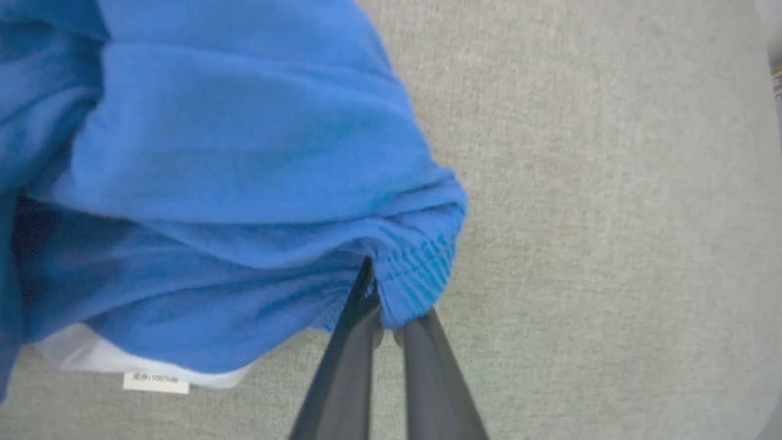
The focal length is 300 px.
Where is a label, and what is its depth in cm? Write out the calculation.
Location: (156, 383)
Endpoints: (122, 380), (189, 385)
Span in the image = sqrt((189 - 122)**2 + (385 - 380)**2) = 67 px
Physical span ~ 2.8 cm
Distance = focal length * physical span / span in the image = 300 * 2.8 / 67 = 12.5 cm
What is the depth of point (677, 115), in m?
0.173
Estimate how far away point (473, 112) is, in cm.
14.7
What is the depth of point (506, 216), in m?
0.141
